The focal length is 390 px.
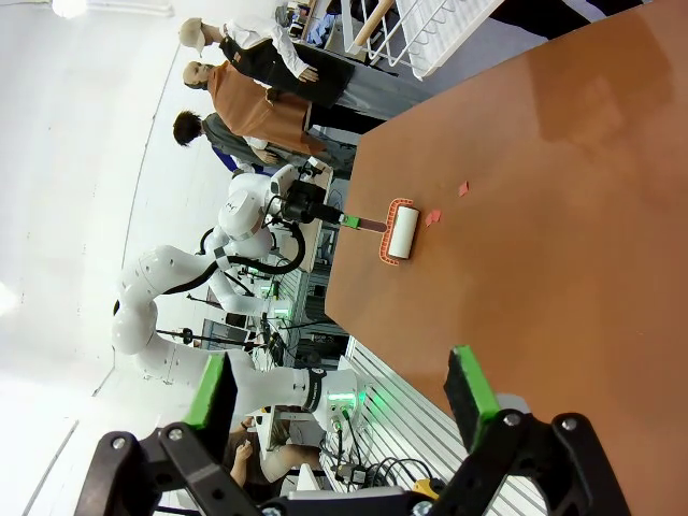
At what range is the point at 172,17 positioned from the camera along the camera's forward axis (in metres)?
3.035

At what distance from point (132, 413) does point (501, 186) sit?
3.785 metres

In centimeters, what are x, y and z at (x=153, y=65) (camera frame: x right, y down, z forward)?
(-182.6, -191.2, 305.4)

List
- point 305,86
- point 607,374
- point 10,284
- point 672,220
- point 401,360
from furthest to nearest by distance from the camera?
point 10,284, point 305,86, point 401,360, point 607,374, point 672,220

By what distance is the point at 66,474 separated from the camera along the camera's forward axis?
2.132 metres

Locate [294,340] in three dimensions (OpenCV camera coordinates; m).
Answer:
(-0.262, 0.385, 1.977)

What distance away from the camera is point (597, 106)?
401 millimetres

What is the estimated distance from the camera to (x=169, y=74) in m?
3.113

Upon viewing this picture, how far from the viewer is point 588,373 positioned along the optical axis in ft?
1.179

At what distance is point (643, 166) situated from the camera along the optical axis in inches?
13.02

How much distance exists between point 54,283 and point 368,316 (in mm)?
3534

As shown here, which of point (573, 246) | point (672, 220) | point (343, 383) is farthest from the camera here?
point (343, 383)

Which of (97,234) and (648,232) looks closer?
(648,232)

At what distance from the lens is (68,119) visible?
287.1 centimetres

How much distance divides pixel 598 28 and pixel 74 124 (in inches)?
157.00

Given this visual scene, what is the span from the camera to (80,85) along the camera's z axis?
112.27 inches

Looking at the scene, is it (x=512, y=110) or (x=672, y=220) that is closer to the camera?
(x=672, y=220)

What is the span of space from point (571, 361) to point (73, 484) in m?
3.253

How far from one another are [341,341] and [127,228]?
2357 millimetres

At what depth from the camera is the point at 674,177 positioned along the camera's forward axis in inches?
11.39

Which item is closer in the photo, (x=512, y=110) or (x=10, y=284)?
(x=512, y=110)

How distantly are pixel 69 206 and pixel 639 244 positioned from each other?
3.998 meters

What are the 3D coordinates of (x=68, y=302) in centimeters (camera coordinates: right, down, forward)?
(-270.1, 36.1, 312.2)
